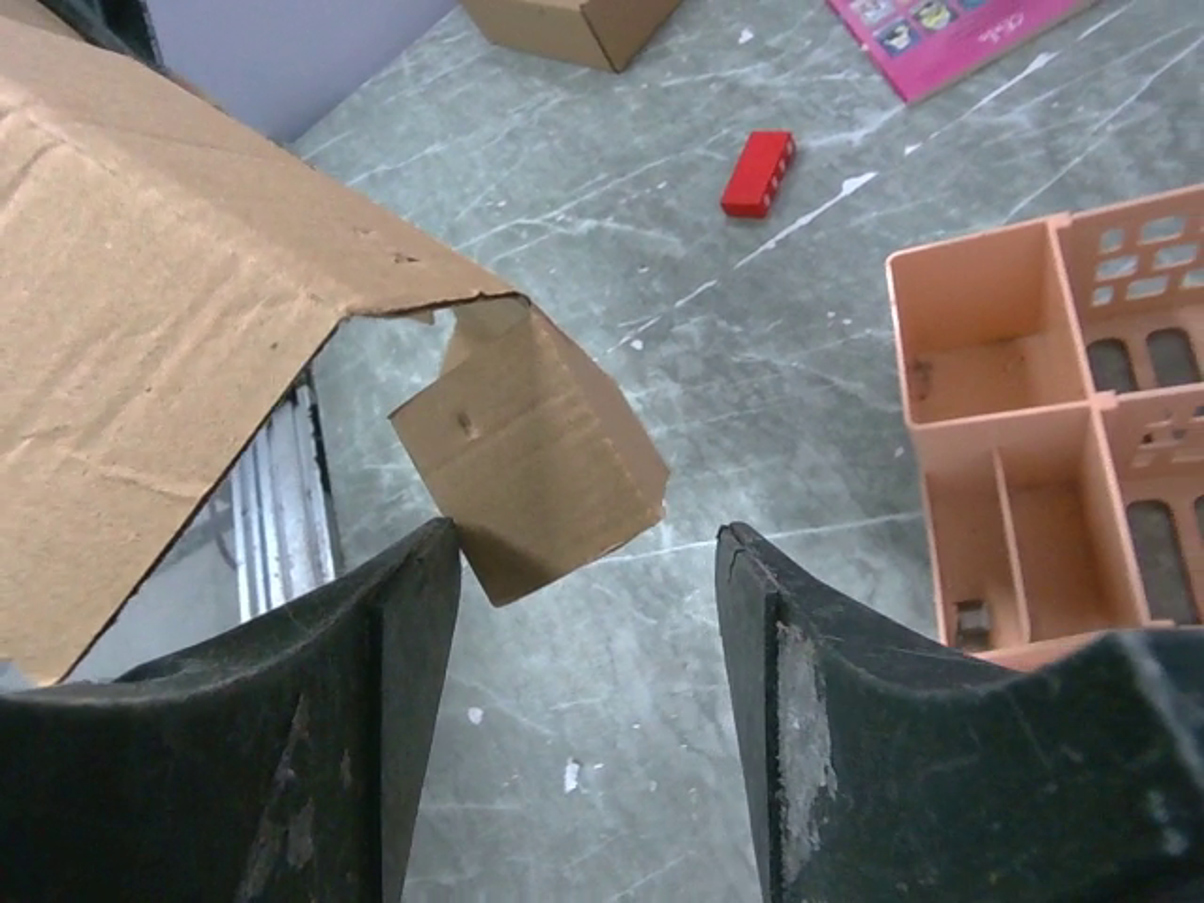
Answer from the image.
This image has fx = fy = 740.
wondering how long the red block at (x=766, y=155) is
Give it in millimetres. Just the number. 61
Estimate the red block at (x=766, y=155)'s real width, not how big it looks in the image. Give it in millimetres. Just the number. 32
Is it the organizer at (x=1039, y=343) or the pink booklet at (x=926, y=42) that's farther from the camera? pink booklet
